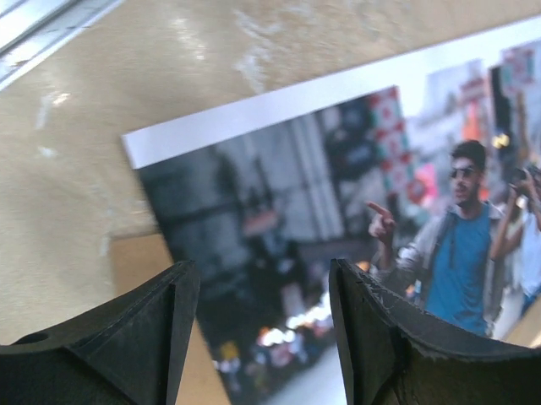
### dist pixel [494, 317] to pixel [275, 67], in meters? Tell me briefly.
Approximately 0.300 m.

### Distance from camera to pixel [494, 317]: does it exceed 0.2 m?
Yes.

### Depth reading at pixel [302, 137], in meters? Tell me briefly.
About 0.211 m from the camera.

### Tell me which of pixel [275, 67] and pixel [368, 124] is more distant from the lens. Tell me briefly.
Pixel [368, 124] is farther.

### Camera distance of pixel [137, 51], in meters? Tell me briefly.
Estimated at 0.171 m.

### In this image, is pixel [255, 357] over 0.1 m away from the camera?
Yes.

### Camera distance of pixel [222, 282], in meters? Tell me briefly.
I'd say 0.207 m.

